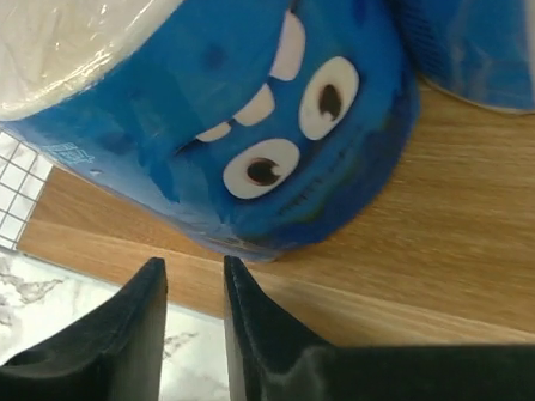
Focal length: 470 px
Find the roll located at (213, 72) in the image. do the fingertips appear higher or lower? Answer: Lower
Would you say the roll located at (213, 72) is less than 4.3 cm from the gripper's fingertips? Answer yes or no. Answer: No
